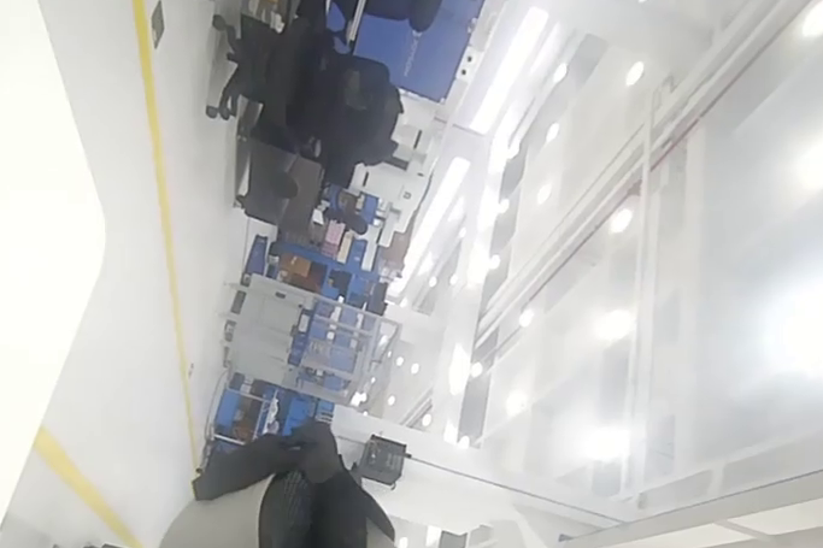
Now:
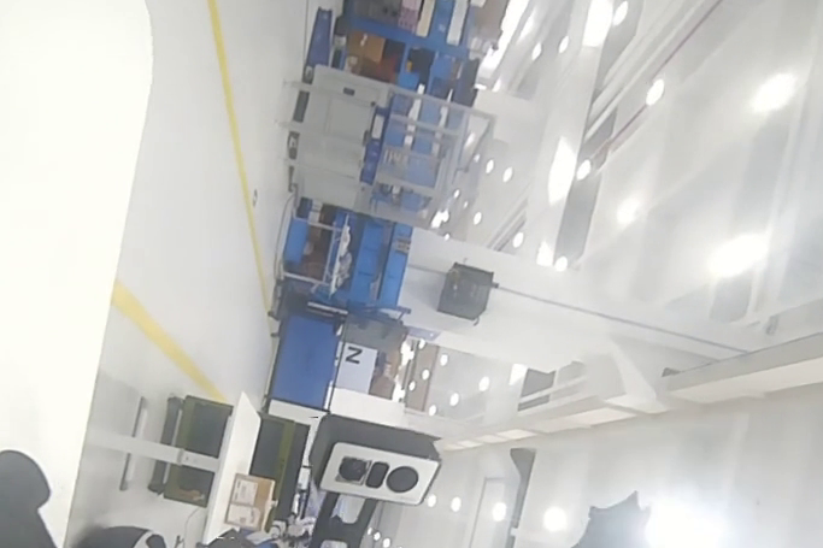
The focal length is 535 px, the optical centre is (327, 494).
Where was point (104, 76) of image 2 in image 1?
[58, 259]
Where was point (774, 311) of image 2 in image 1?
[641, 489]
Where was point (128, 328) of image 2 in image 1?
[51, 475]
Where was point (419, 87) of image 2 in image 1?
[339, 298]
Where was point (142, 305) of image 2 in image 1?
[69, 454]
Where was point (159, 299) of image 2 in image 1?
[88, 450]
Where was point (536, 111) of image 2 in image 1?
[435, 323]
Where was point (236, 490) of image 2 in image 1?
out of view
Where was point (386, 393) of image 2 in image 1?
out of view
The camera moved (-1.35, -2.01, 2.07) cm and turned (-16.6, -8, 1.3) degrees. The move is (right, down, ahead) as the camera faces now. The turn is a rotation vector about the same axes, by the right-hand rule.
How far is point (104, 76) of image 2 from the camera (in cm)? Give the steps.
Same point in image 1: (58, 259)
Lens distortion: small
Without the rotation = (58, 259) rotated by (16.6, 8, -1.3) degrees = (98, 72)
Disparity in x = 98 − 104 = -6 px, too small to triangulate
Depth by eye ≈ 42.7 cm
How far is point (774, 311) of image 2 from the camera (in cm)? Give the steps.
Same point in image 1: (641, 489)
Lens distortion: small
Without the rotation = (641, 489) rotated by (16.6, 8, -1.3) degrees = (770, 310)
Disparity in x = 770 − 774 = -4 px, too small to triangulate
Depth by eye ≈ 425.6 cm
